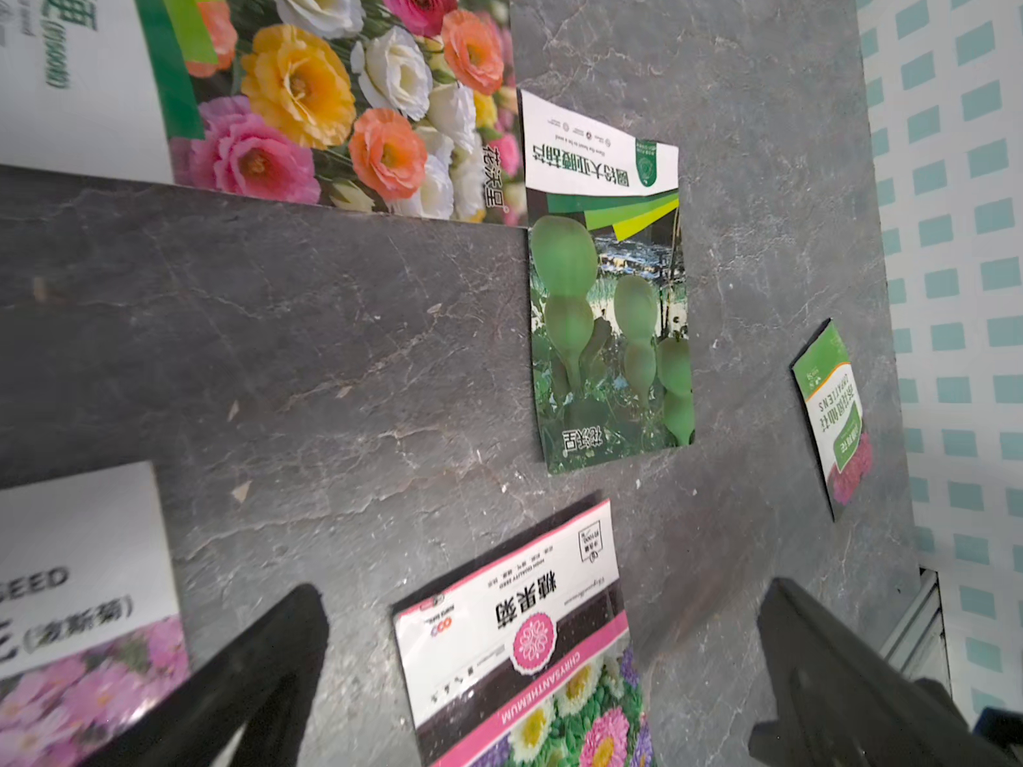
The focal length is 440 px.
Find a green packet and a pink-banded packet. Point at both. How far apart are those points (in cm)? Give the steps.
Green packet: at (610, 334), depth ~ 24.1 cm
Pink-banded packet: at (47, 630), depth ~ 11.1 cm
Offset across the image ~ 18.3 cm
Depth offset = 24.1 - 11.1 = 13.0 cm
Total distance = sqrt(offset across the image**2 + depth offset**2) = sqrt(18.3**2 + 13.0**2) = 22.4 cm
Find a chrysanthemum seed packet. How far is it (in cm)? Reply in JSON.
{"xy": [515, 646], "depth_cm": 19.3}
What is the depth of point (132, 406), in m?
0.126
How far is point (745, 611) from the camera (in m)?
0.301
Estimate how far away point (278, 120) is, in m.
0.152
